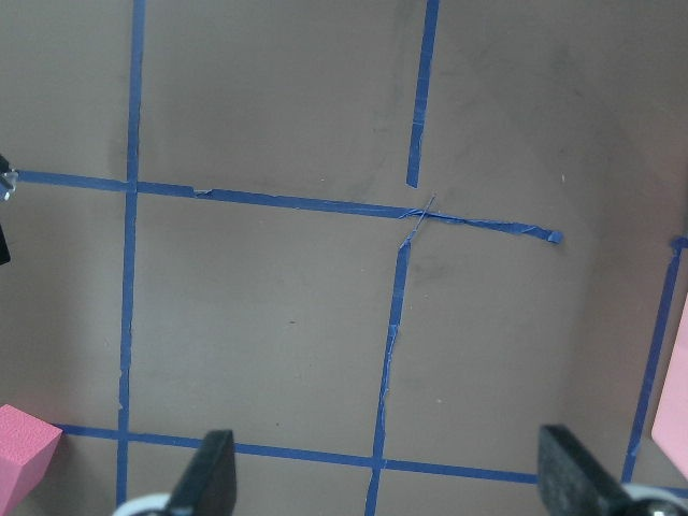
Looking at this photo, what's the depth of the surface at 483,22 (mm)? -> 405 millimetres.
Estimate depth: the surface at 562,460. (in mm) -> 128 millimetres.
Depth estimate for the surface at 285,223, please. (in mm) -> 437 millimetres.
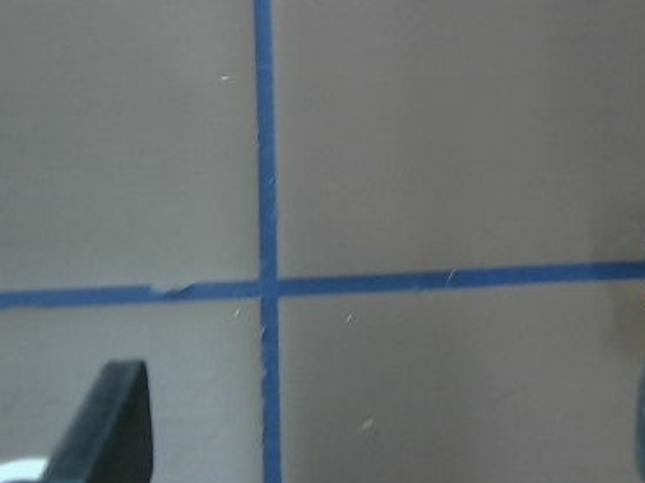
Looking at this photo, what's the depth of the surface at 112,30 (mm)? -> 444 millimetres.
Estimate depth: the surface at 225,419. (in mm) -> 444 millimetres.
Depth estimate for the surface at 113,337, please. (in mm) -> 444 millimetres.
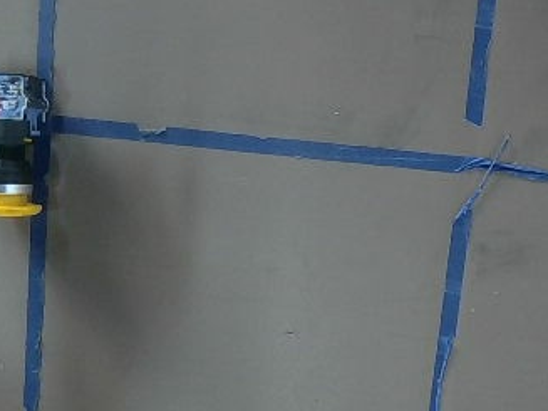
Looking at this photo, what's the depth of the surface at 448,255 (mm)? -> 437 millimetres.
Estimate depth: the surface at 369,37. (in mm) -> 428 millimetres.
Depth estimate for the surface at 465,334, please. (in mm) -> 442 millimetres.
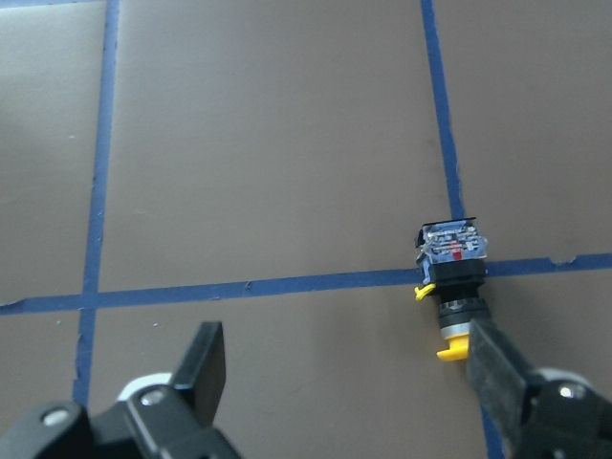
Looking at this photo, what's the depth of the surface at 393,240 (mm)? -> 289 millimetres.
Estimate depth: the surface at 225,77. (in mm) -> 324 millimetres.
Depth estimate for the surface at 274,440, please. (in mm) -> 256 millimetres.
